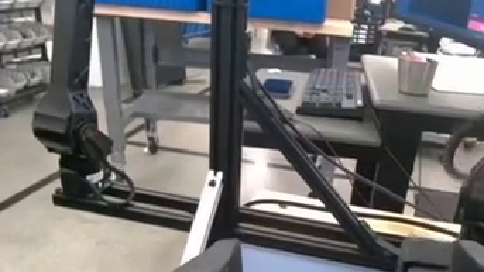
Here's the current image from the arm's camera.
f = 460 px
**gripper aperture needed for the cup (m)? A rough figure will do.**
approx. 0.07 m

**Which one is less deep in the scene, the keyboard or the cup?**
the cup

